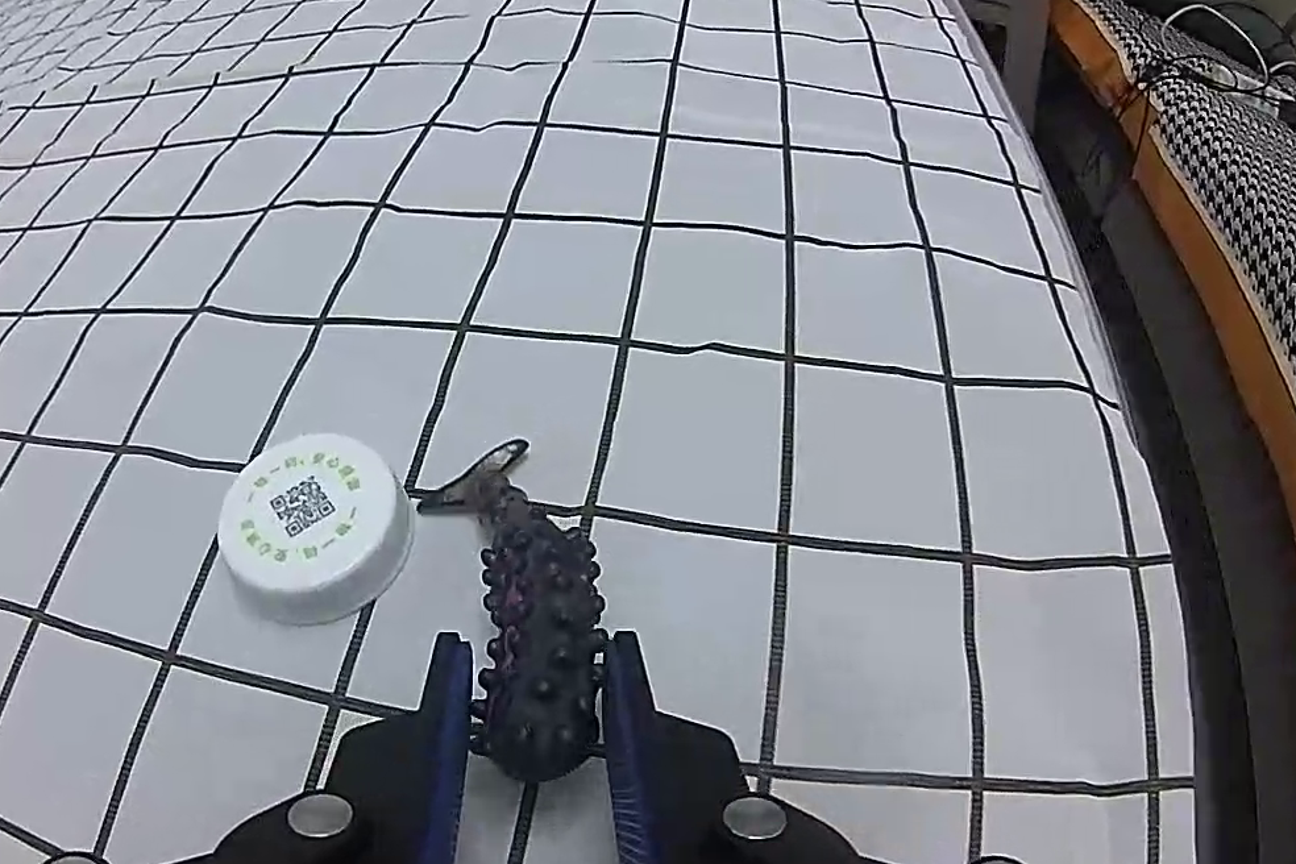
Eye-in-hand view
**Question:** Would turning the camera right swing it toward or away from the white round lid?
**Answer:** away from

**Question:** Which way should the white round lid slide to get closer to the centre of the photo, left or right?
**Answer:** right

